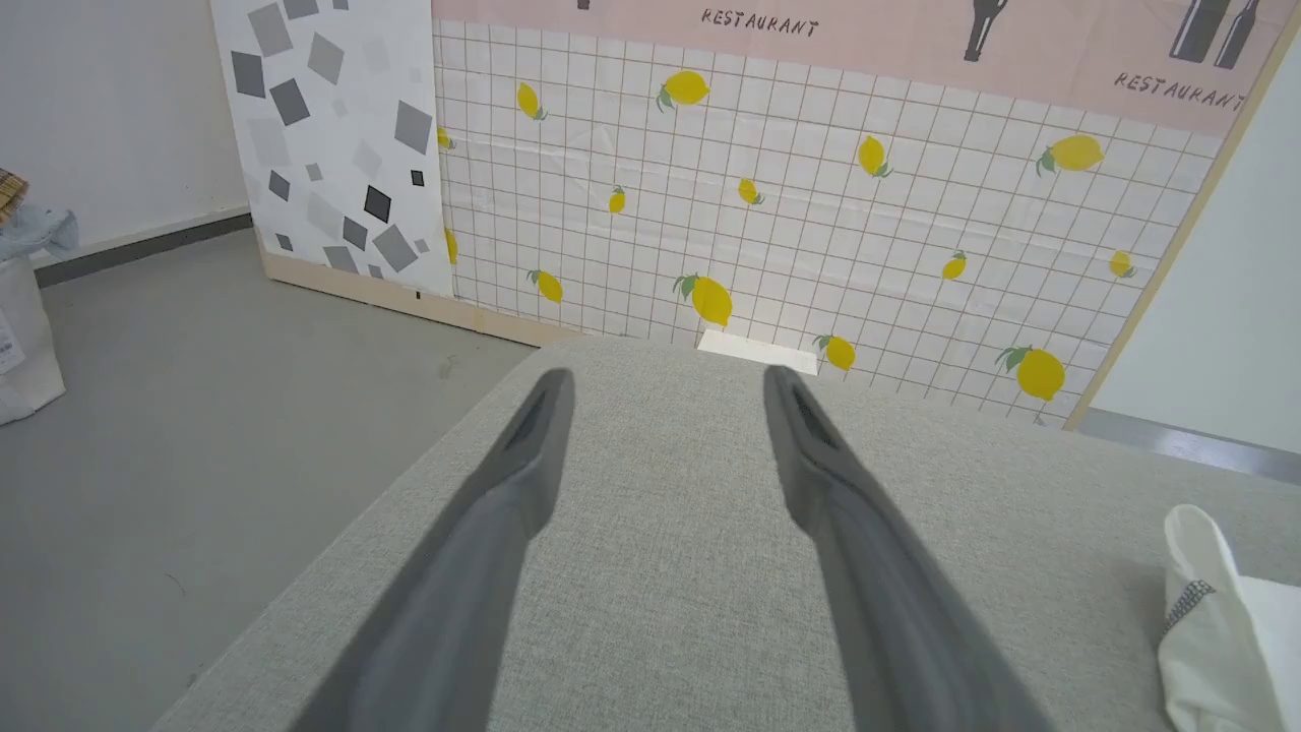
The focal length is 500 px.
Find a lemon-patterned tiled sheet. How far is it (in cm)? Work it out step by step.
Position in the image: (906, 227)
Opposite edges: (439, 140), (1147, 284)
Size in pixels = √((1147 − 439)² + (284 − 140)²) = 722 px
Actual size ≈ 125.4 cm
Distance from the camera = focal length × actual size / size in pixels = 500 × 125.4 / 722 = 86.8 cm
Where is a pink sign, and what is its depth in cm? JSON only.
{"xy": [1154, 62], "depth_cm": 64.1}
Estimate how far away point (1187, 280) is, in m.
0.881
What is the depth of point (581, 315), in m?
1.069
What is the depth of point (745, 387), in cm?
42.3
